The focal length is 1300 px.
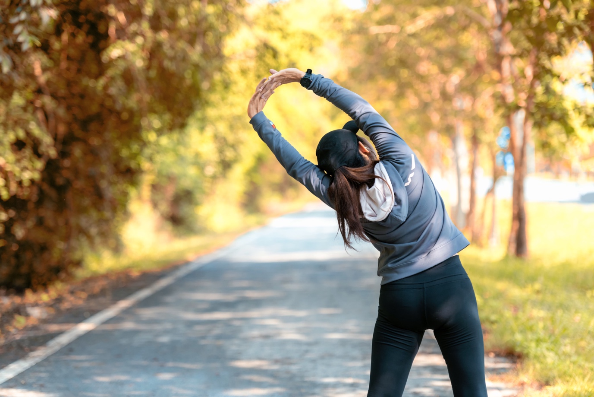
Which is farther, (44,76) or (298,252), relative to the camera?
(298,252)

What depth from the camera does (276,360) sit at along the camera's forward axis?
470 inches

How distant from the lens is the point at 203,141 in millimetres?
44906

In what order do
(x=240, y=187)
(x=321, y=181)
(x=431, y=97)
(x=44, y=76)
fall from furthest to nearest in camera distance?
(x=240, y=187) → (x=431, y=97) → (x=44, y=76) → (x=321, y=181)

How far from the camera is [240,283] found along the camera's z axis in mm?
22562

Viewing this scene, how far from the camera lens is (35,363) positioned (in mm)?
11867

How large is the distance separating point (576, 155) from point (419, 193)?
100ft

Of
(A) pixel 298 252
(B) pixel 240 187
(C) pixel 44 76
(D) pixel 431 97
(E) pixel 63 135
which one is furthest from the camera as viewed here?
(B) pixel 240 187

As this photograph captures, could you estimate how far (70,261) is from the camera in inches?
912

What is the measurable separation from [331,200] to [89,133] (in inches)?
655

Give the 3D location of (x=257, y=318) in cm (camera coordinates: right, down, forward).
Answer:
(-49, 149, 1605)

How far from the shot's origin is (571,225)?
5097cm

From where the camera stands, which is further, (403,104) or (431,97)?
(403,104)

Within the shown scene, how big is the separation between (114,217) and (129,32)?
7.15 metres

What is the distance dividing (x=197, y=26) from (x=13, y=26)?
6731mm

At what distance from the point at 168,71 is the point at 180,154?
71.0 ft

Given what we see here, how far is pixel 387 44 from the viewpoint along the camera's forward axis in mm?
33625

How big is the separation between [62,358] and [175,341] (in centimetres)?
166

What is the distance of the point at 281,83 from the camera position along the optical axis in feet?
20.5

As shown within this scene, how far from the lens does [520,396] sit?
9250 mm

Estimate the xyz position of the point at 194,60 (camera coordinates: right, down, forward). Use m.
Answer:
(-1.51, -2.03, 19.11)

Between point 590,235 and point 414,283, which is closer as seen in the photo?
point 414,283

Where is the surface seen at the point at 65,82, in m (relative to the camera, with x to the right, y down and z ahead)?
(-3.61, -1.81, 20.19)
